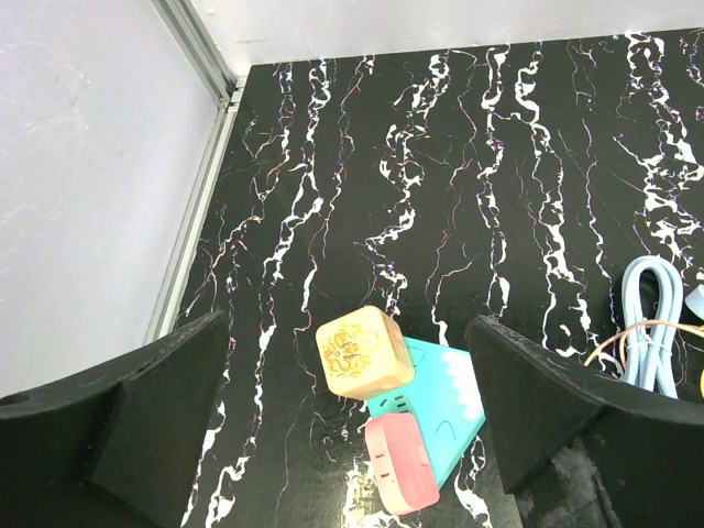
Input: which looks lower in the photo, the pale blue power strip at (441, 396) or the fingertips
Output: the pale blue power strip at (441, 396)
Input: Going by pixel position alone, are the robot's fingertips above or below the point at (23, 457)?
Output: above
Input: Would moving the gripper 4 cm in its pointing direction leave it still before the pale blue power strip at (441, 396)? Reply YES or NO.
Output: YES
